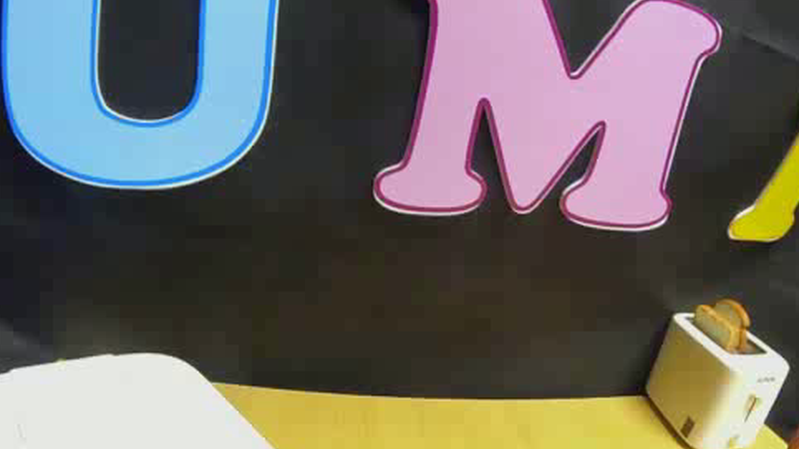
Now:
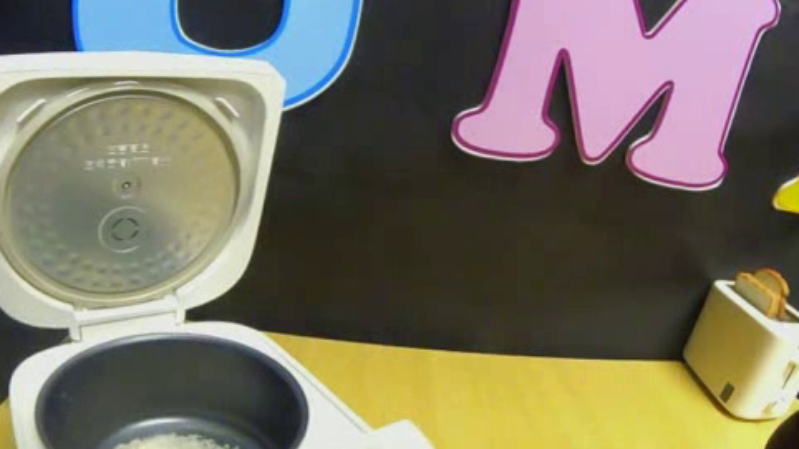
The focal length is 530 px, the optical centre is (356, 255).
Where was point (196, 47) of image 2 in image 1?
[118, 118]
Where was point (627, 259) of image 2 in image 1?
[571, 300]
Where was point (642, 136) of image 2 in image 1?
[575, 181]
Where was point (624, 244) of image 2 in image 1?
[566, 286]
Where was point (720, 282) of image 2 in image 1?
[679, 315]
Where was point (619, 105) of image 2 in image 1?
[547, 151]
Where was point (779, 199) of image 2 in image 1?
[735, 229]
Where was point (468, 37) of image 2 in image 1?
[383, 92]
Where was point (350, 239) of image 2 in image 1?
[285, 294]
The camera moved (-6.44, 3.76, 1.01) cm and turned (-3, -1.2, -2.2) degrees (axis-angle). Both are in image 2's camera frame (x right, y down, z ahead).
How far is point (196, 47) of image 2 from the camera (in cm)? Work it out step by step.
Same point in image 1: (118, 118)
Lens distortion: too large to triangulate
Estimated depth ≈ 46.1 cm
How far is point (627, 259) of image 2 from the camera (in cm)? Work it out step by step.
Same point in image 1: (571, 300)
Lens distortion: too large to triangulate
Estimated depth ≈ 62.6 cm
